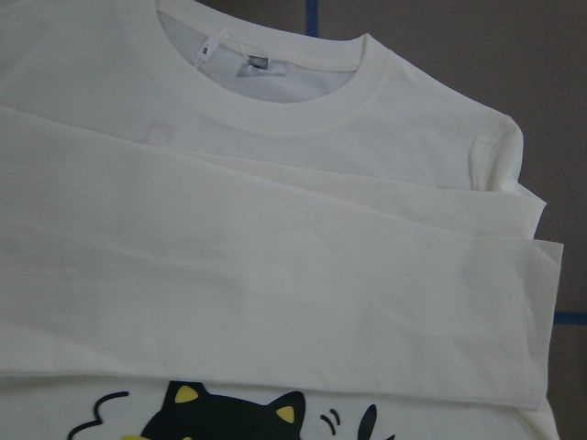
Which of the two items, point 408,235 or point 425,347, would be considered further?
point 408,235

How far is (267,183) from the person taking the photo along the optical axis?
0.291m

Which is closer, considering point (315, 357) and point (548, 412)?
point (315, 357)

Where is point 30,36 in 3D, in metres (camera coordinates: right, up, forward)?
(-0.168, 0.119, 0.270)

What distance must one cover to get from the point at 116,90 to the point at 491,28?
336 millimetres

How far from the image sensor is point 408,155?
33.2 centimetres

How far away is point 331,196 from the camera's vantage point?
30.1 centimetres

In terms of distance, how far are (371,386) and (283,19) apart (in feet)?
0.902

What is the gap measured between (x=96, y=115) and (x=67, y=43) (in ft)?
0.175

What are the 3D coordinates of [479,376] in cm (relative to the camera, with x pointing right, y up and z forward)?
(12.7, -10.6, 29.3)

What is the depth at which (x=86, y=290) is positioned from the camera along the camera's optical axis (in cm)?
24.0

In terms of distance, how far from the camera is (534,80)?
0.396 meters

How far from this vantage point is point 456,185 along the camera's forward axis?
0.340 metres

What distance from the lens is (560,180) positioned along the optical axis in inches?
14.77

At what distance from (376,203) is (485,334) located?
12.1 cm

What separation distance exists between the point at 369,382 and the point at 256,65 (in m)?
0.234

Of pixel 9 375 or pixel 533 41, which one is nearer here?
pixel 9 375

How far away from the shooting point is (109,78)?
27.8cm

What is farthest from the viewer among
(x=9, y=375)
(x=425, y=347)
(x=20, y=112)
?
(x=425, y=347)

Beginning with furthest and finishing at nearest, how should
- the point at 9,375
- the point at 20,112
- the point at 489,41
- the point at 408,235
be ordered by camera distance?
the point at 489,41 → the point at 408,235 → the point at 20,112 → the point at 9,375

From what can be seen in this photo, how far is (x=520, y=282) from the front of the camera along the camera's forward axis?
32.2 cm

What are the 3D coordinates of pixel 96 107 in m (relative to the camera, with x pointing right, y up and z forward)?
(-0.125, 0.073, 0.271)

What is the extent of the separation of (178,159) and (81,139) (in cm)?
5.9
